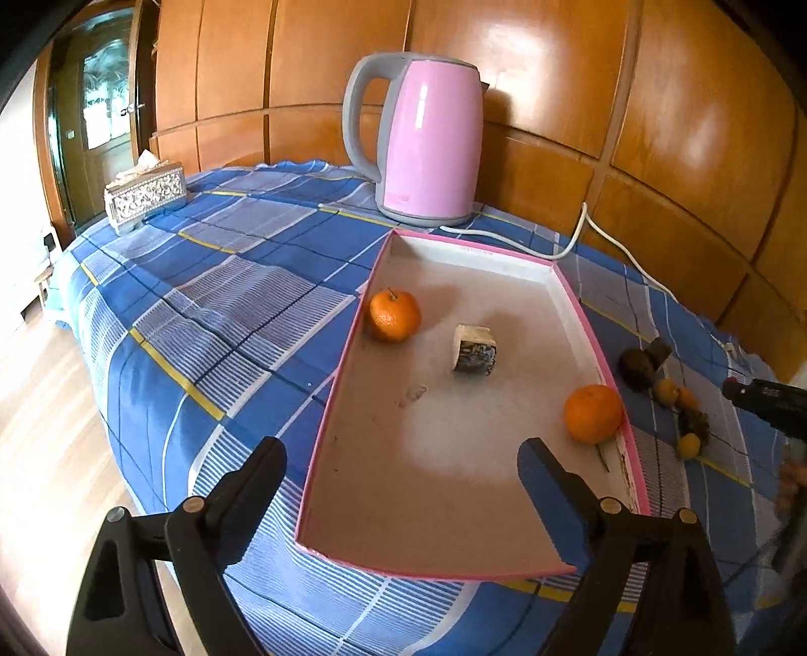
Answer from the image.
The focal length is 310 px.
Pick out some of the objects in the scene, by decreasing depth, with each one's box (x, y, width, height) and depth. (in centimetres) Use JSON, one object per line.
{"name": "pink electric kettle", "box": [342, 52, 141, 175], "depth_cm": 34.4}
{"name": "dark brown round object", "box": [618, 348, 38, 44], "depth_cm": 22.5}
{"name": "orange fruit", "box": [368, 288, 53, 54], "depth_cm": 20.6}
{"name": "orange fruit", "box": [563, 385, 60, 60], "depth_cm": 16.1}
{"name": "shallow white pink box", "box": [296, 230, 353, 350], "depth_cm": 15.9}

